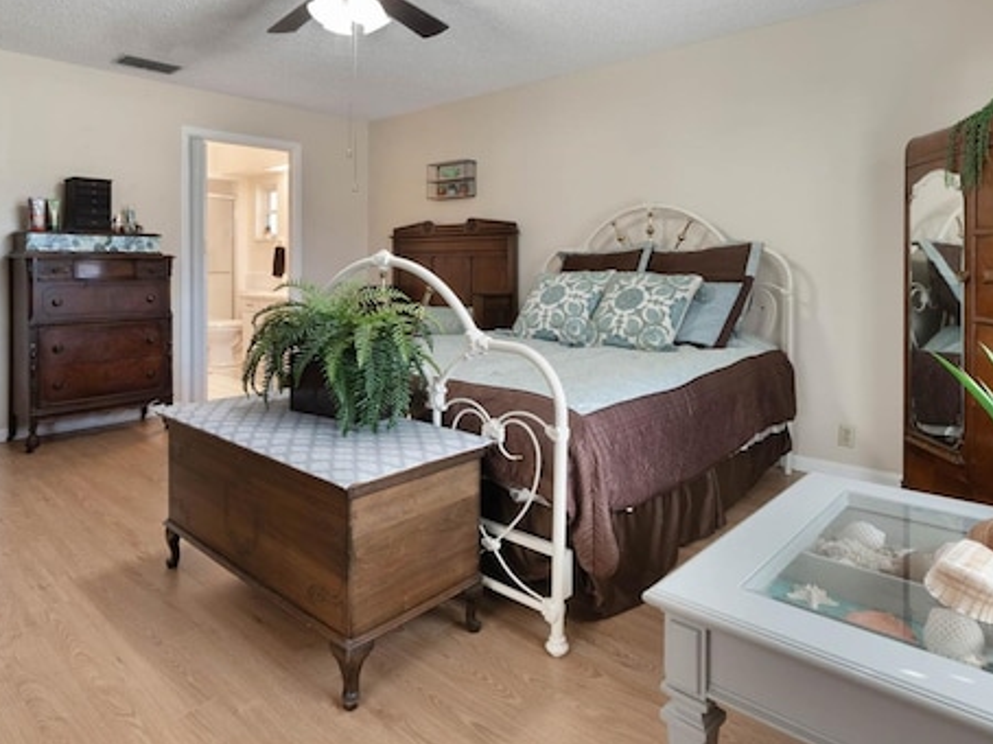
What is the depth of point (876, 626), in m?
0.984
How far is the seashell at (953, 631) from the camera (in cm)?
94.3
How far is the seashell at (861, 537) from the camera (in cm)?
129.6
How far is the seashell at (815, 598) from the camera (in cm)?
106.2
